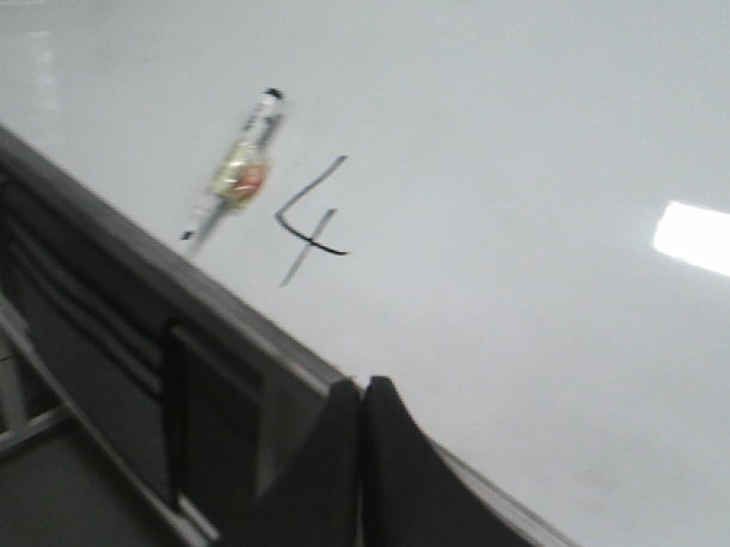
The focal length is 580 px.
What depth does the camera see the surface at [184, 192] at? 47.1 cm.
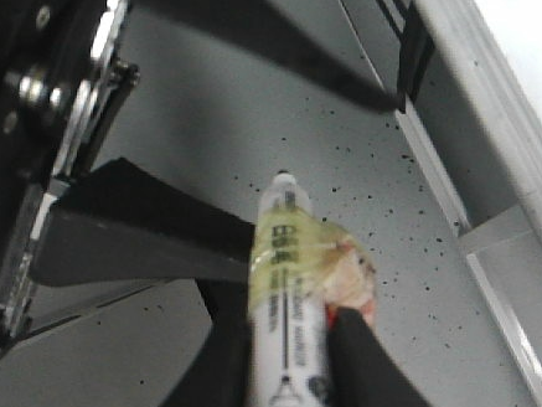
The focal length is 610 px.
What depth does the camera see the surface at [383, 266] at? 105.0 cm.
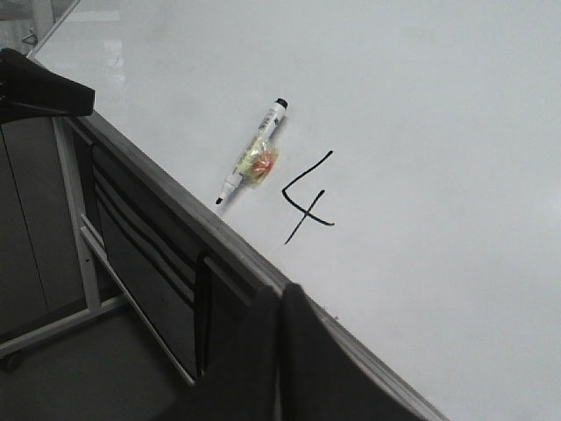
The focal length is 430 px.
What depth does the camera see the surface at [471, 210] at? 33.5 cm.
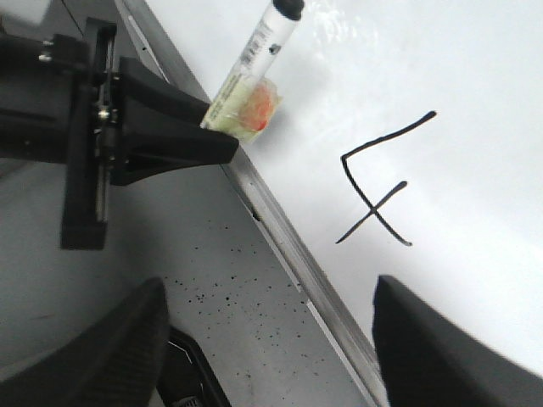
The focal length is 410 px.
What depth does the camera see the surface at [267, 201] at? 31.3 cm.
